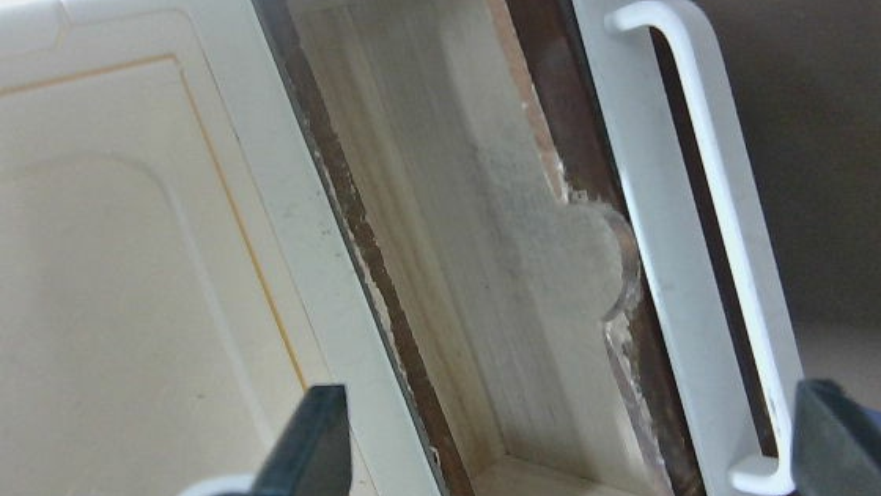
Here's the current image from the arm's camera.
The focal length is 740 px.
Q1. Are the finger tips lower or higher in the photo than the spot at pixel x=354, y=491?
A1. The finger tips are higher in the photo.

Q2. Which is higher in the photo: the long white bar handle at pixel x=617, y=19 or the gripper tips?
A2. The long white bar handle at pixel x=617, y=19 is higher in the photo.

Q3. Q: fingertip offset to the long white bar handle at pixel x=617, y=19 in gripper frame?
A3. It's 1.8 cm to the right, 8.1 cm up and 8.5 cm forward.

